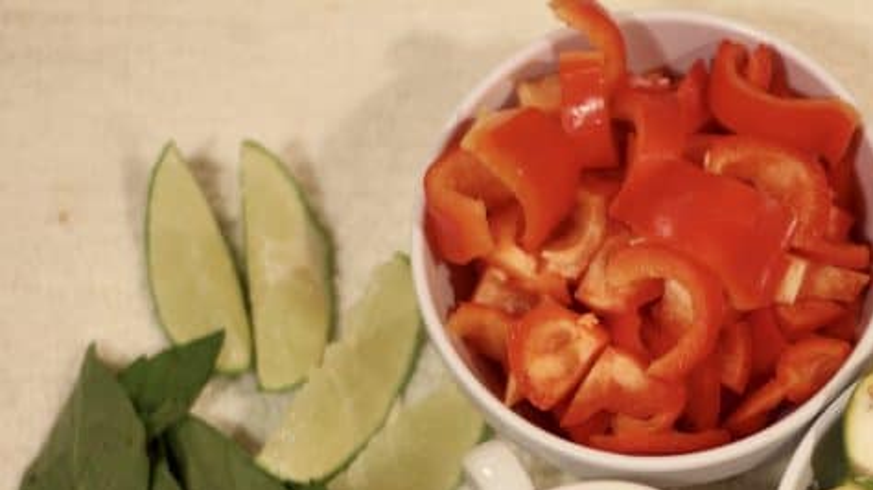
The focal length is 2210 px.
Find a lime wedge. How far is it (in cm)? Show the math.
Pixel: (284, 269)
Endpoints: (264, 148), (297, 384)
Apparent size = √((297 − 264)² + (384 − 148)²) = 238 px
True size ≈ 6.5 cm
Depth = focal length × true size / apparent size = 2210 × 6.5 / 238 = 60.4 cm
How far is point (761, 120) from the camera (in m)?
0.539
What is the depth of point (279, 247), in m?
0.604
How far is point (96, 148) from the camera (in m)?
0.632
